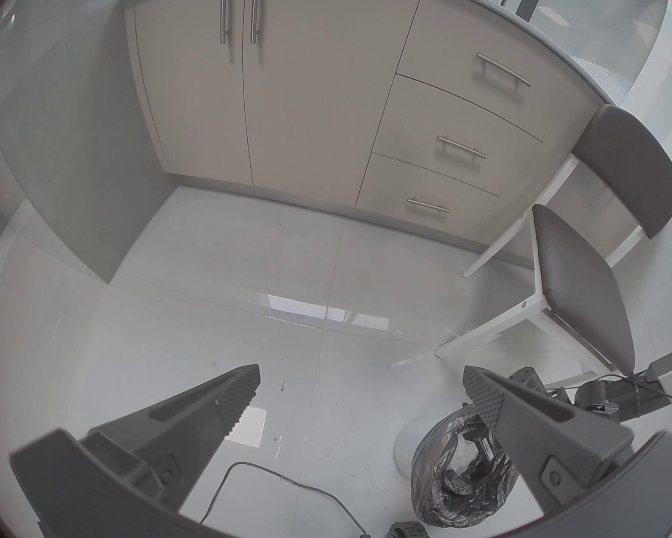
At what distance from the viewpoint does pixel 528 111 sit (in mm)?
338

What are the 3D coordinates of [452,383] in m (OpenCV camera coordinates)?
(0.354, 0.363, 0.579)

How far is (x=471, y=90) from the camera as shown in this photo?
353 millimetres

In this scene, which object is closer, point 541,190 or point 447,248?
point 541,190

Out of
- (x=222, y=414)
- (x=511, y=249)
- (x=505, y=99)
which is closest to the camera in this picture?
(x=222, y=414)

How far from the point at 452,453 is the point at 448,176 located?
68.6cm

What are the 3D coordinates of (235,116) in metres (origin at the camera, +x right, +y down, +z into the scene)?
(-0.297, -0.429, 0.518)

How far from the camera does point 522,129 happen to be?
38.4cm

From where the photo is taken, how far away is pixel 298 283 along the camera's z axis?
0.692 metres

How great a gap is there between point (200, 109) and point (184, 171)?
0.285 metres

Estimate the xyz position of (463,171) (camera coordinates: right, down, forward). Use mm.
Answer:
(370, -287, 543)

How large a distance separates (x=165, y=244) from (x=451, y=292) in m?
1.072

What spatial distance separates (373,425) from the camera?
501 millimetres

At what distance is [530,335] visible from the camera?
69.2 cm

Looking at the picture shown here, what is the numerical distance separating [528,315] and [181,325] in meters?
0.862

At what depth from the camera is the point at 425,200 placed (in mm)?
663

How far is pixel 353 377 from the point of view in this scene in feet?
1.859

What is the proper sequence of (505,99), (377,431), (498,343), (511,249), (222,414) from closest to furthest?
(222,414) → (505,99) → (377,431) → (498,343) → (511,249)

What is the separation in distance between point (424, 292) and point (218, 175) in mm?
856

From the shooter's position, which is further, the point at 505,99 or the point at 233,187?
the point at 233,187

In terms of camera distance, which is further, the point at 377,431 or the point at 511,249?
the point at 511,249

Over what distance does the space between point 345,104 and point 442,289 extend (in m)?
0.682

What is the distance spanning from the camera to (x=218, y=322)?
59.0cm
